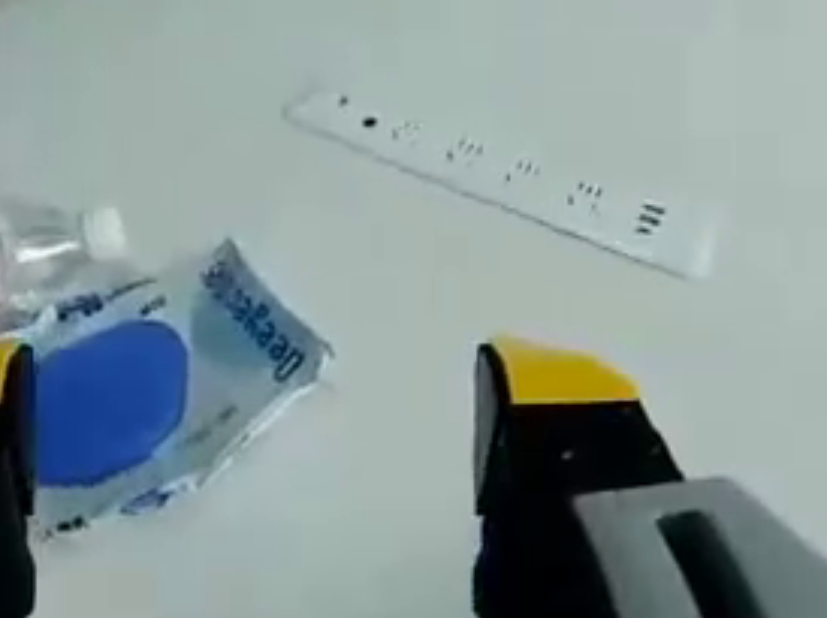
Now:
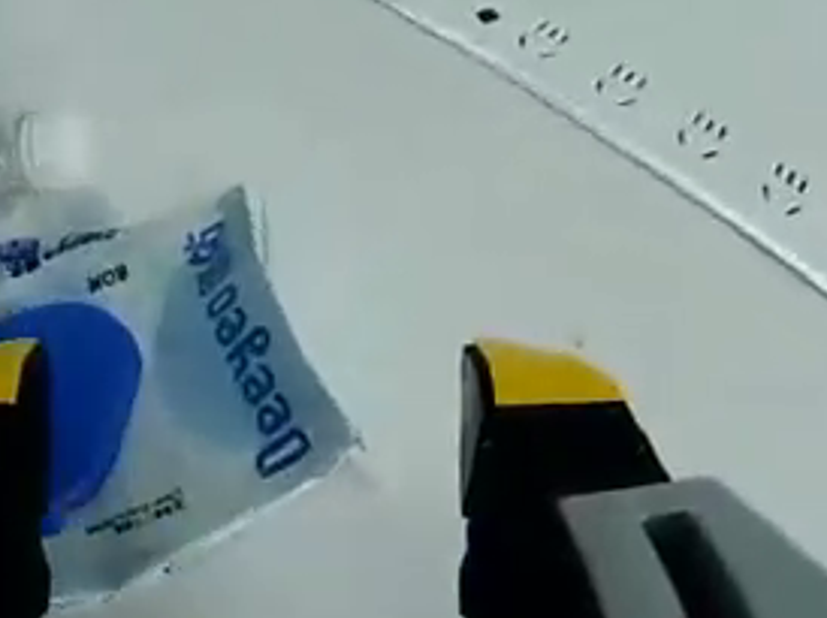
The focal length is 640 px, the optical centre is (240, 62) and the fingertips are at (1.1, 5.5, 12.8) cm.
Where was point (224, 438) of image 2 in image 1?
[250, 371]
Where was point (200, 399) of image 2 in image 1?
[230, 357]
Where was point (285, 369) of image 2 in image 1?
[282, 322]
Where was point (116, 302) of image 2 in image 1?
[163, 318]
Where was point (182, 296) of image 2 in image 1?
[204, 307]
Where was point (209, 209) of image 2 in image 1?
[211, 255]
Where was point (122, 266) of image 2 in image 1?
[161, 297]
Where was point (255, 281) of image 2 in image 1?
[253, 283]
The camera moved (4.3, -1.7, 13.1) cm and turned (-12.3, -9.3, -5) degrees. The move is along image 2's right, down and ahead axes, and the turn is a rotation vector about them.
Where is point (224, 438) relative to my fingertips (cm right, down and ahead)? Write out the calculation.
Match in image 1: (250, 371)
Lens distortion: large, but it mostly cancels out here
Without the rotation = (250, 371) rotated by (12.3, 9.3, 5) degrees = (331, 222)
Disparity in y = 222 - 438 = -216 px
Pixels from centre = 222 - 62 = 160 px
Depth = (focal length × move down - pixels from centre × move ahead) / disparity = (640 × (-1.7) - 160 × 13.1) / (-216) = (-1088 - 2096) / (-216) = -3184 / (-216) = 14.7 cm
Right of the camera ≈ -0.4 cm
Down from the camera ≈ 9.9 cm
From the fingertips = (right, down, depth) - fingertips = (-0.4, 9.9, 14.7) - (1.1, 5.5, 12.8) = (-1.5, 4.4, 1.9) cm
Is that point where the fingertips would close? no
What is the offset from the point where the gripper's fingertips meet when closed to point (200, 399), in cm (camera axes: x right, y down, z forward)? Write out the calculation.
Match in image 1: (230, 357)
Lens distortion: large, but it mostly cancels out here
Without the rotation = (230, 357) rotated by (12.3, 9.3, 5) degrees = (313, 207)
Disparity in y = 207 - 399 = -192 px
Pixels from centre = 207 - 62 = 145 px
Depth = (focal length × move down - pixels from centre × move ahead) / disparity = (640 × (-1.7) - 145 × 13.1) / (-192) = (-1088 - 1899.5) / (-192) = -2987.5 / (-192) = 15.6 cm
Right of the camera ≈ -1.1 cm
Down from the camera ≈ 9.2 cm
From the fingertips = (right, down, depth) - fingertips = (-1.1, 9.2, 15.6) - (1.1, 5.5, 12.8) = (-2.2, 3.7, 2.8) cm
Is that point where the fingertips would close? no
